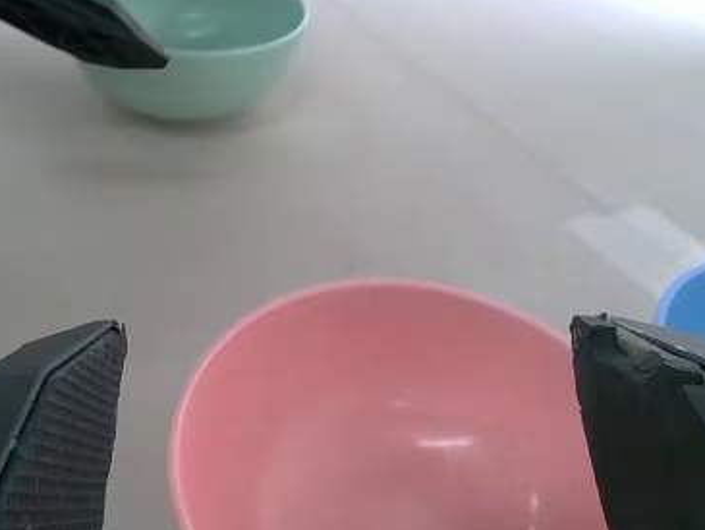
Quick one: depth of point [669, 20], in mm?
656 mm
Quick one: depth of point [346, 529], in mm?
236 mm
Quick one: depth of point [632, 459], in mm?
87 mm
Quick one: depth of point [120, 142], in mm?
380 mm
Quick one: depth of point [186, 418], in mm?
200 mm
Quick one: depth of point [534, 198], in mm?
409 mm
